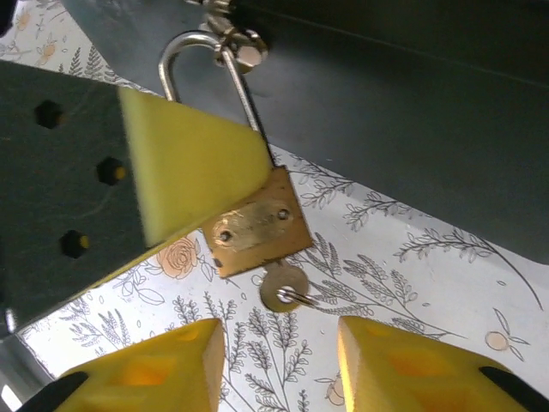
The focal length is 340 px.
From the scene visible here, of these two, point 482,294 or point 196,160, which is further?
point 482,294

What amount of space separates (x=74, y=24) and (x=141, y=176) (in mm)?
305

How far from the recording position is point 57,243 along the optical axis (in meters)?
0.070

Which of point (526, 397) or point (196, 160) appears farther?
point (196, 160)

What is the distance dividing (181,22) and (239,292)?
13.6 centimetres

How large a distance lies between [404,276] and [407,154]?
72mm

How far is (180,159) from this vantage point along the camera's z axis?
0.250 ft

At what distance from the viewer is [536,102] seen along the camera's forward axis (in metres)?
0.075

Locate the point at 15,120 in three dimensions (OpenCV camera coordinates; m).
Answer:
(-0.054, -0.018, 0.069)

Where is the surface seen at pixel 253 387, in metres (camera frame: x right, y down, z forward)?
(-0.013, 0.097, 0.177)

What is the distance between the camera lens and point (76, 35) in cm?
28.5

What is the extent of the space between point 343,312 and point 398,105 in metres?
0.111

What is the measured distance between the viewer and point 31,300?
7.0 cm

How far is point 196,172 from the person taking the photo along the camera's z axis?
0.078 meters

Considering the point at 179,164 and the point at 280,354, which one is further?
the point at 280,354

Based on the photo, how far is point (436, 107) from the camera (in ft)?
0.301

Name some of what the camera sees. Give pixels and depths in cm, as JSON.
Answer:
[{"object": "silver key", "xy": [283, 287], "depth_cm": 10.1}, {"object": "small brass-coloured padlock", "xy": [258, 225], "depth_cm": 9.4}]

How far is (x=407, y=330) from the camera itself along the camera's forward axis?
0.160m
